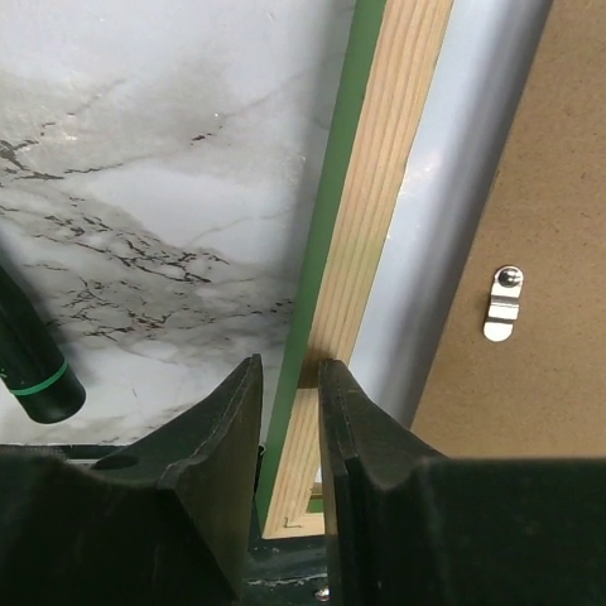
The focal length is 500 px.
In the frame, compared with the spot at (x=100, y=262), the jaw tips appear lower.
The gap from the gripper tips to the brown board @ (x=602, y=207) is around 4.5 inches.
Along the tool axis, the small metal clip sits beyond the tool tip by 1.5 inches.
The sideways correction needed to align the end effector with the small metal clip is 2.9 inches to the right.
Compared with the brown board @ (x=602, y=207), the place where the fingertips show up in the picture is lower.
